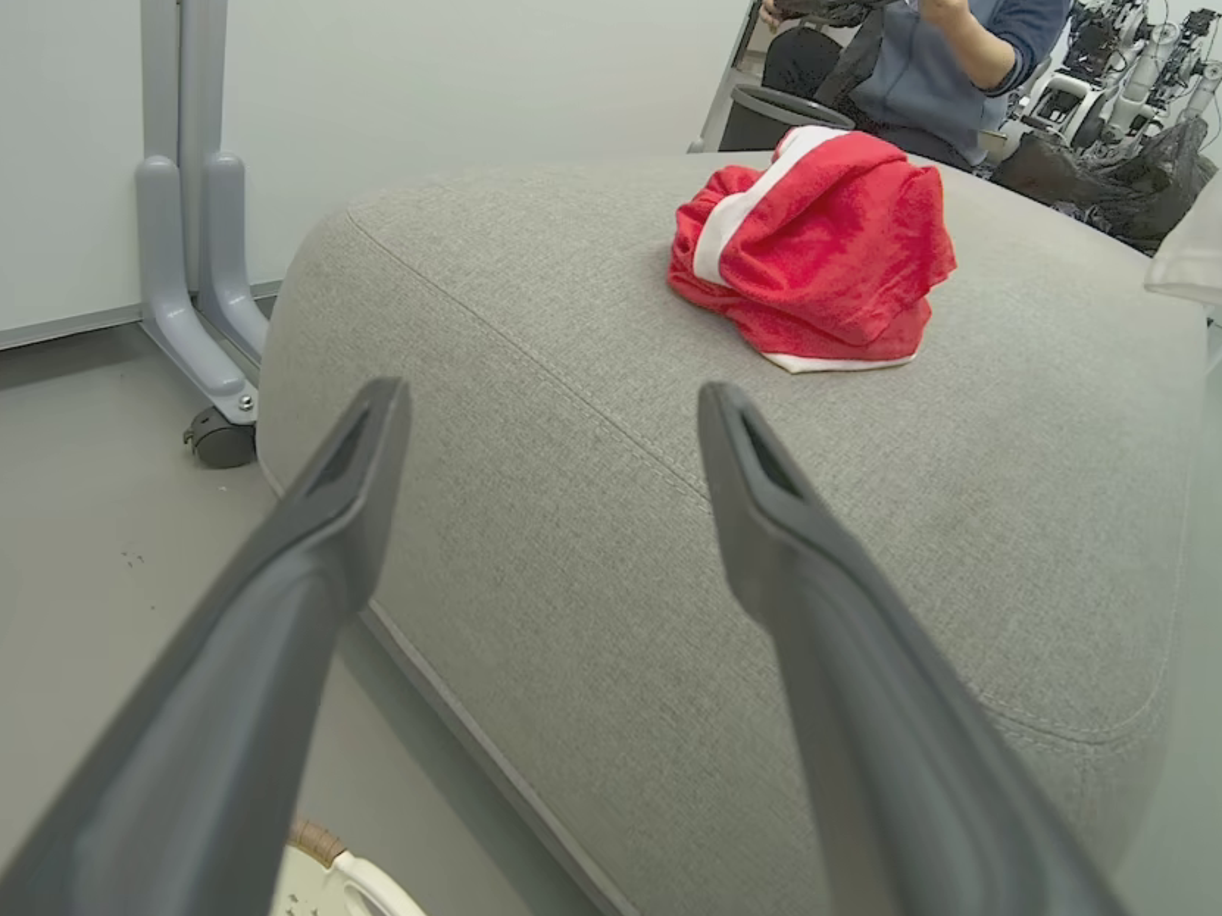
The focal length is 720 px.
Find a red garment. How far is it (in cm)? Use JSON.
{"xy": [809, 253], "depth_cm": 37.5}
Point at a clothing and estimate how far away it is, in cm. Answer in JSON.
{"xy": [921, 91], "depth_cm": 160.1}
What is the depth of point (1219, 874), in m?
0.573
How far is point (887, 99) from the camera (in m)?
1.656
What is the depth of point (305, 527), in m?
0.077
